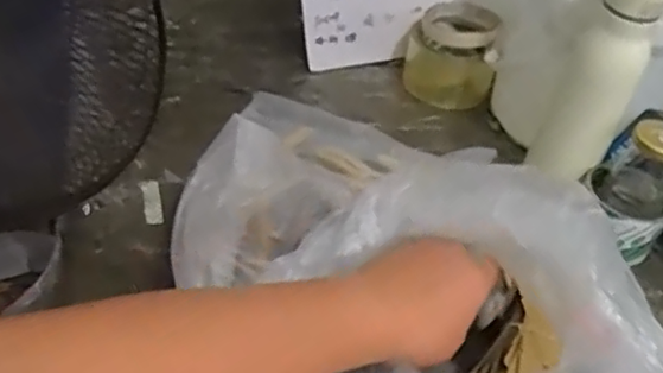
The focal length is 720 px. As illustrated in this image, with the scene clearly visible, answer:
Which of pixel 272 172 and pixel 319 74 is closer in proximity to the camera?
pixel 272 172

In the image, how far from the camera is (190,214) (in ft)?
1.741

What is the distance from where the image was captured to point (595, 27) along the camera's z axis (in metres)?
0.623

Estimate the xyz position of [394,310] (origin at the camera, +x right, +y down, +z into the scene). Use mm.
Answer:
(38, 74, 431)

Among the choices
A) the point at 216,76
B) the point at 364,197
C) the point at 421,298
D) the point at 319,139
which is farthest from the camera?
the point at 216,76

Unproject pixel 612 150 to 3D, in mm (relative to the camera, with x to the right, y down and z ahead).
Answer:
(278, -36, 721)

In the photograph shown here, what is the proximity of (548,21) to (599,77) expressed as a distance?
7.3 centimetres

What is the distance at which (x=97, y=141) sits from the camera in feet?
2.103

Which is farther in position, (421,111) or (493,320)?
(421,111)

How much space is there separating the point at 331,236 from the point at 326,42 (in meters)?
0.398

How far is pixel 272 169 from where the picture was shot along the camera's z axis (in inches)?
21.12

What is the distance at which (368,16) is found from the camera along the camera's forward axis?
2.833ft

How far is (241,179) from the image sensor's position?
53.3cm

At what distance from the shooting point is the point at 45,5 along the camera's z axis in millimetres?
1093

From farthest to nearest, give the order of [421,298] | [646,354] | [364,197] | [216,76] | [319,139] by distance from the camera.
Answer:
1. [216,76]
2. [319,139]
3. [364,197]
4. [421,298]
5. [646,354]

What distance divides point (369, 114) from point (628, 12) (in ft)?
1.014

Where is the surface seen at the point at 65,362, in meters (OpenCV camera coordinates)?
(-0.123, 0.082, 0.333)

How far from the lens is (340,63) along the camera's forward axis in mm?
870

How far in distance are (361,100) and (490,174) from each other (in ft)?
1.177

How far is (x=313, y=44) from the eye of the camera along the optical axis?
85.5 centimetres

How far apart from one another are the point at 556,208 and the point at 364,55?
1.540ft

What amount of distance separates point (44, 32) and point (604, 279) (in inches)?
38.73

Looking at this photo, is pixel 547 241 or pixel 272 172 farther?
pixel 272 172
